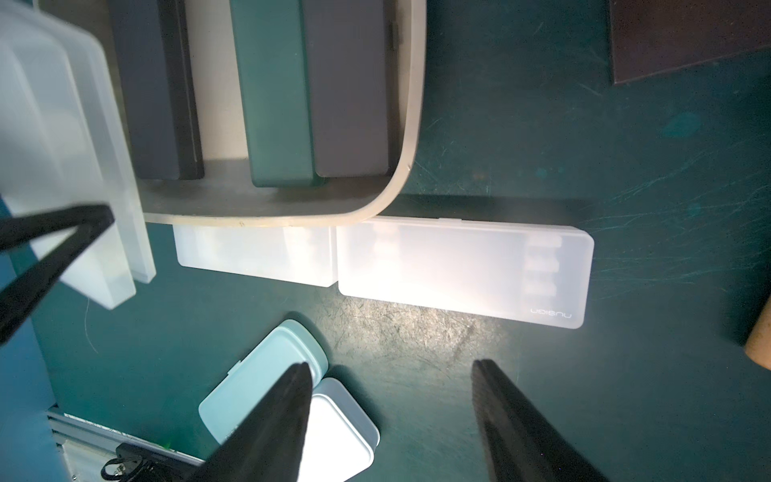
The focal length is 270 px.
### Sideways distance, fingertips to the green case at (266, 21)? Report lengths in millimeters. Digits only. Count right as positive.
-100

### How far does the arm still need to advance before the fingertips are even with the green case? Report lengths in millimeters. Digits only.
200

### up or down in the cam view to aim at the green case
up

